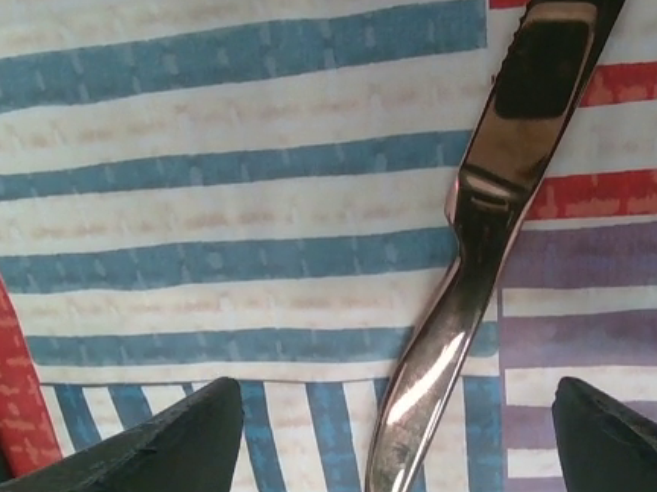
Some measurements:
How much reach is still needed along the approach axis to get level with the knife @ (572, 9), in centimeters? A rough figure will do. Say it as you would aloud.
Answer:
five centimetres
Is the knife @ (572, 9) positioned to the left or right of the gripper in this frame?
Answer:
right
